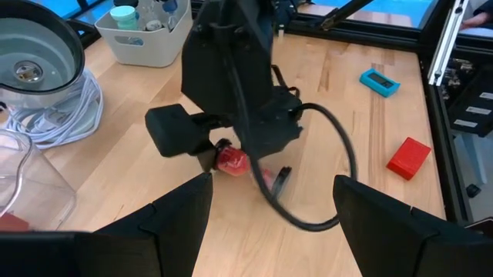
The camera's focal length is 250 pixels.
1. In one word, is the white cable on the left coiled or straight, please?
Coiled
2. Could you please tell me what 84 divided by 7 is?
84 divided by 7 is 12.
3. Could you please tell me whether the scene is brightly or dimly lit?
The scene is brightly lit.
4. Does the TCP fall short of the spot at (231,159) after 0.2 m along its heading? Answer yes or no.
No
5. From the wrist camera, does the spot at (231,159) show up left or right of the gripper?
Left
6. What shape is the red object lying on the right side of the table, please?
A rectangular block
